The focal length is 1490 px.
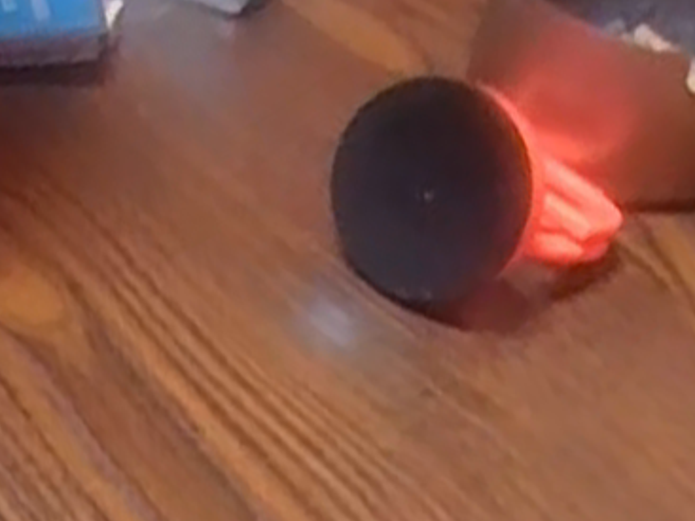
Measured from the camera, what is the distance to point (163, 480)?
33.0cm

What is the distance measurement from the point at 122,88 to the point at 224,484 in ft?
0.52

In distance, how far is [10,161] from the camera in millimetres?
403

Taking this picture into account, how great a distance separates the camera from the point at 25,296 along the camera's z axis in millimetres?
364

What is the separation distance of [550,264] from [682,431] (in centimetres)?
5.2

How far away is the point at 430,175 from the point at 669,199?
0.10 metres

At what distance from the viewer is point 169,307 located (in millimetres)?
373

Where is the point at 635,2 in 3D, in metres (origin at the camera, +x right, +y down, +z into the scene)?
(0.087, -0.079, 0.480)

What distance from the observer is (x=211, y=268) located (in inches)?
15.15

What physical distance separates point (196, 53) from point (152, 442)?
0.17 m

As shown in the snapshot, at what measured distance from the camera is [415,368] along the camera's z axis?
370 millimetres

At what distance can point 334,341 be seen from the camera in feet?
1.23

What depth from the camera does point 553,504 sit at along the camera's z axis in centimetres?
34.6

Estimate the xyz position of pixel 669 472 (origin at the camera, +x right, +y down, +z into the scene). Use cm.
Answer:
(7.3, 4.9, 35.9)

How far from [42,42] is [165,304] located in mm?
108

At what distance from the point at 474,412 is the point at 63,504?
103 millimetres

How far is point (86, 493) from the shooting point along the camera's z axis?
320mm

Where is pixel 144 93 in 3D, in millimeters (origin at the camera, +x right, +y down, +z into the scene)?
(-61, -50, 446)
